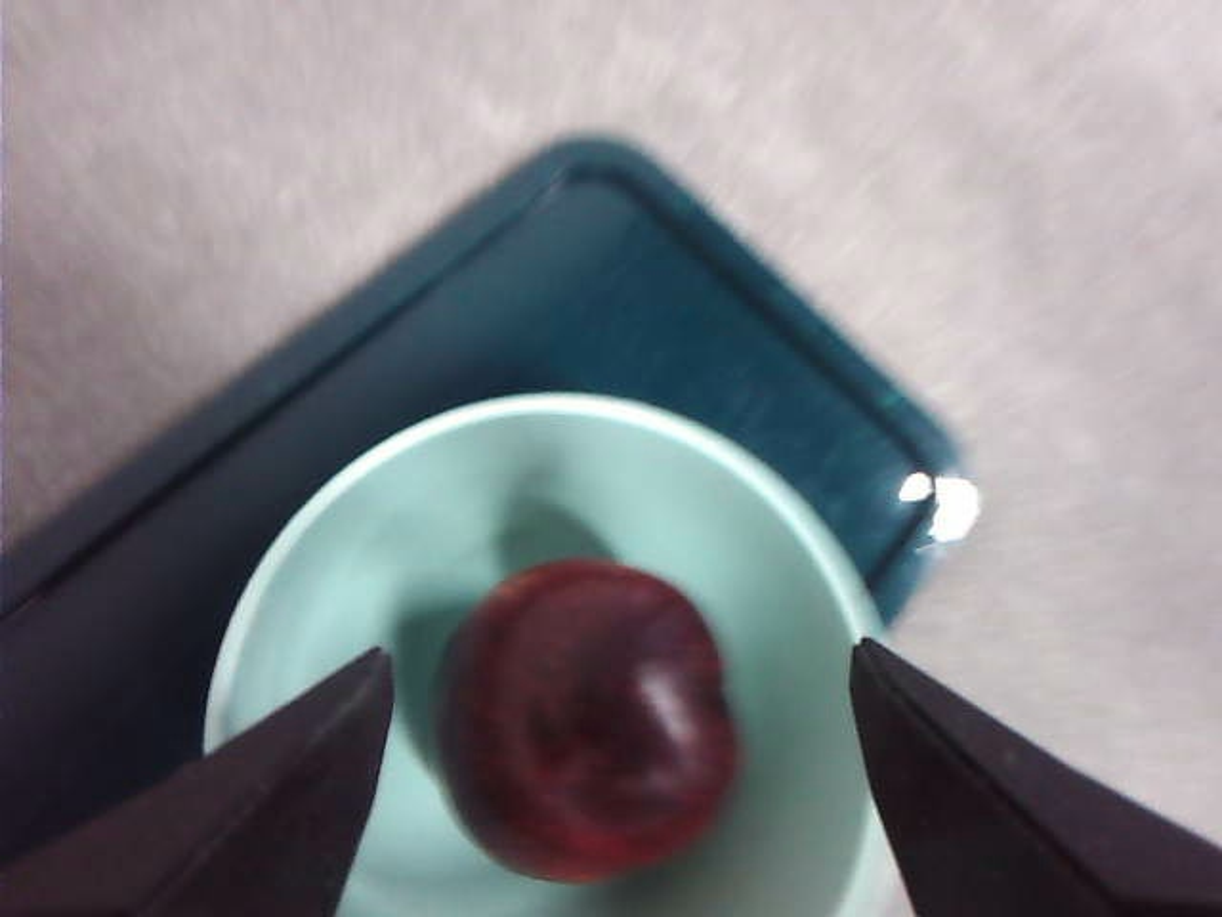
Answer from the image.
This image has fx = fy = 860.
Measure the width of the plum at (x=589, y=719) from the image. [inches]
2.2
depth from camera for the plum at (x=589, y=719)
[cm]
15.7
